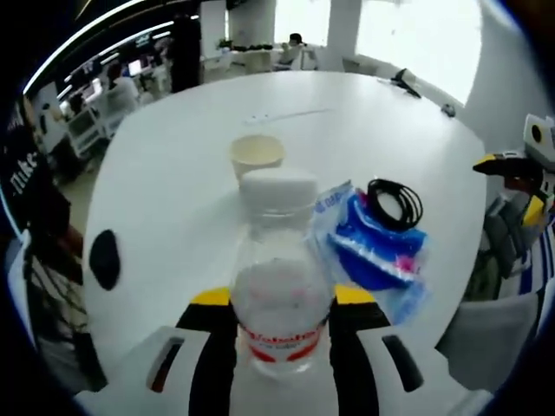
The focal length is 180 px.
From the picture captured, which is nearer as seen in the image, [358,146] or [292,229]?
[292,229]

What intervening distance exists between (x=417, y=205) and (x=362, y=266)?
7.63 inches

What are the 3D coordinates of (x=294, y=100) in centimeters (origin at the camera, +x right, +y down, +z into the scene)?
(3.5, -35.4, 53.6)

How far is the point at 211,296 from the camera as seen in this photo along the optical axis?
0.090 m

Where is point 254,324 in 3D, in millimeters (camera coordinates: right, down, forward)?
(-15, 59, 78)

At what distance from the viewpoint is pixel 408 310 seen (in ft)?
0.510

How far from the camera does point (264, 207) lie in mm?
65

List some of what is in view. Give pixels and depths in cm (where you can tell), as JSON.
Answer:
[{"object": "water bottle", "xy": [280, 286]}, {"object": "paper cup", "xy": [257, 159], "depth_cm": 21.6}, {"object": "plastic bag", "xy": [372, 255], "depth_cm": 19.6}, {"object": "black cable", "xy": [395, 201]}]

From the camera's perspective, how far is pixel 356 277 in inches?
7.59

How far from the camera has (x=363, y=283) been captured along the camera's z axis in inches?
7.44

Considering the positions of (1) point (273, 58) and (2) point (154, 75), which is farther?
(1) point (273, 58)

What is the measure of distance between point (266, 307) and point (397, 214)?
0.273m

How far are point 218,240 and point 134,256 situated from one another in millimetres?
140

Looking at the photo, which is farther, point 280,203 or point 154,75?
point 154,75

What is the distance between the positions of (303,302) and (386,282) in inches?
6.28

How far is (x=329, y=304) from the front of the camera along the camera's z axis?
3.23 inches

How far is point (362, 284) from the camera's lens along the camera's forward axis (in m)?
0.189

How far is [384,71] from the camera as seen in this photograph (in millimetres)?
1703
